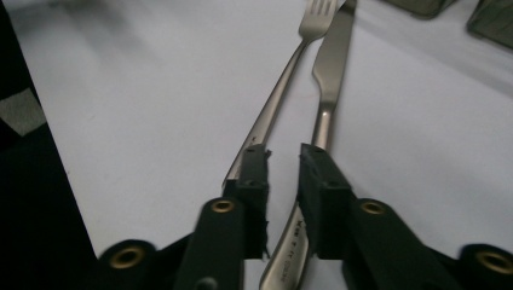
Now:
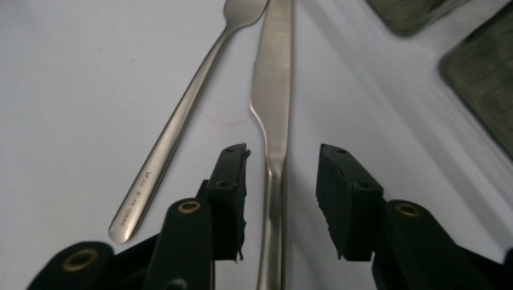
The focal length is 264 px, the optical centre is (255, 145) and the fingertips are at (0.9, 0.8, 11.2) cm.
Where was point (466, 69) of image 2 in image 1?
[494, 24]
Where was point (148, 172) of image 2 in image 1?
[254, 136]
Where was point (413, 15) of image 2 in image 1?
[431, 3]
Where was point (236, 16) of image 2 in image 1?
[309, 33]
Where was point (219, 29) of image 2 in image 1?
[298, 43]
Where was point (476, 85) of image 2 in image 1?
[506, 29]
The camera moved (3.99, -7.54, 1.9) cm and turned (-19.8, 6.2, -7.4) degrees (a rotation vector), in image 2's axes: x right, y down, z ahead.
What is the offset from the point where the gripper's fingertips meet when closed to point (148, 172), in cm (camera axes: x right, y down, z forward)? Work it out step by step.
Match in image 1: (254, 136)
Lens distortion: small
Corrected for the turn = (254, 136) rotated by (19.8, -6.2, 7.4) degrees = (231, 37)
Disparity in y = 37 - 172 = -135 px
Pixels from centre = 37 - 145 = -108 px
Depth = (focal length * move down - pixels from centre * move ahead) / disparity = (264 * (-7.54) - (-108) * 1.9) / (-135) = (-1990.56 - (-205.2)) / (-135) = -1785.36 / (-135) = 13.2 cm
Right of the camera = (x - centre x) * depth / focal length = (148 - 255) * 13.2 / 264 = -5.3 cm
Down from the camera = (y - centre y) * depth / focal length = (172 - 145) * 13.2 / 264 = 1.3 cm
Offset = (right, down, depth) - fingertips = (-5.3, 1.3, 13.2) - (0.9, 0.8, 11.2) = (-6.2, 0.5, 2.0) cm
Is that point where the fingertips would close? no
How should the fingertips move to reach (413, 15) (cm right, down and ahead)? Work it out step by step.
Match in image 1: (431, 3)
Lens distortion: small
Corrected for the turn = (431, 3) rotated by (19.8, -6.2, 7.4) degrees = (459, -98)
Disparity in y = -98 - 15 = -113 px
Pixels from centre = -98 - 145 = -243 px
Depth = (focal length * move down - pixels from centre * move ahead) / disparity = (264 * (-7.54) - (-243) * 1.9) / (-113) = (-1990.56 - (-461.7)) / (-113) = -1528.86 / (-113) = 13.5 cm
Right of the camera ≈ 8.2 cm
Down from the camera ≈ -6.8 cm
Offset = (right, down, depth) - fingertips = (8.2, -6.8, 13.5) - (0.9, 0.8, 11.2) = (7.3, -7.6, 2.3) cm
Is that point where the fingertips would close? no
